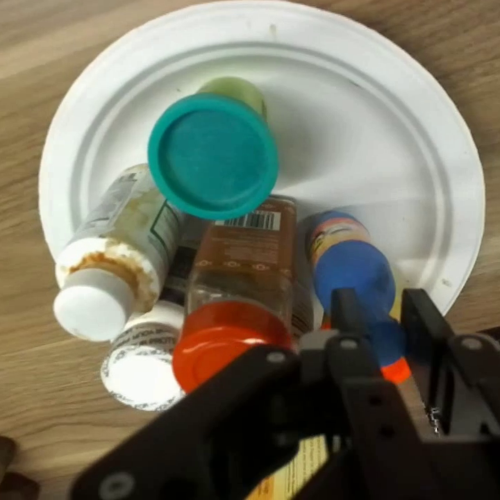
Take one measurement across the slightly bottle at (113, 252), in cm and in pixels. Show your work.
Real span ≈ 4.0 cm
Edges: (79, 227), (160, 288)
Span in pixels = √((160 − 79)² + (288 − 227)²) = 101 px
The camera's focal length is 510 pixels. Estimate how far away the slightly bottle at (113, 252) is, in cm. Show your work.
Depth = focal length × real span / span in pixels = 510 × 4.0 / 101 = 20.2 cm
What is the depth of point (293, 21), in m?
0.203
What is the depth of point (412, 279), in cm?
28.1
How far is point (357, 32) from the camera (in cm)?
20.4
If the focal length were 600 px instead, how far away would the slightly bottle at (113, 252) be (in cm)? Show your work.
Depth = focal length × real span / span in pixels = 600 × 4.0 / 101 = 23.8 cm
